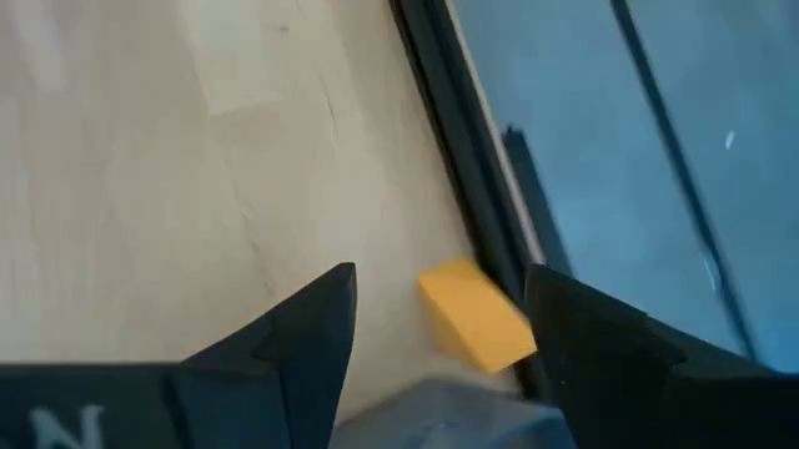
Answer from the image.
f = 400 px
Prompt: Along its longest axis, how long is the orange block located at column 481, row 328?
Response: about 5.8 cm

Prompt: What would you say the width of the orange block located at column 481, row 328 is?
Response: about 3.9 cm

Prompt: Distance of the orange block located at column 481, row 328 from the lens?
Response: about 17.9 cm

